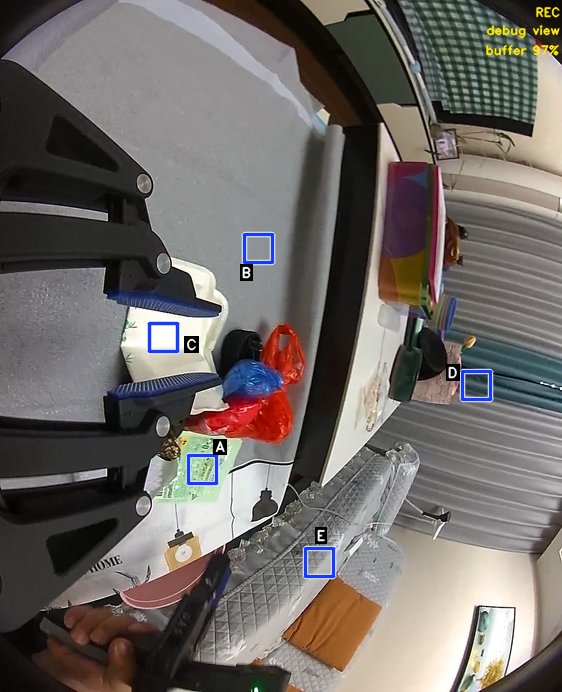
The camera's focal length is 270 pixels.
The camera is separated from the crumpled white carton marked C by 219 mm.
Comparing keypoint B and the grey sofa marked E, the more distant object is the grey sofa marked E.
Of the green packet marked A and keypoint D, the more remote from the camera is keypoint D.
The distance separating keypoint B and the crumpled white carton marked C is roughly 152 mm.
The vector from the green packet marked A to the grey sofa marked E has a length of 733 mm.
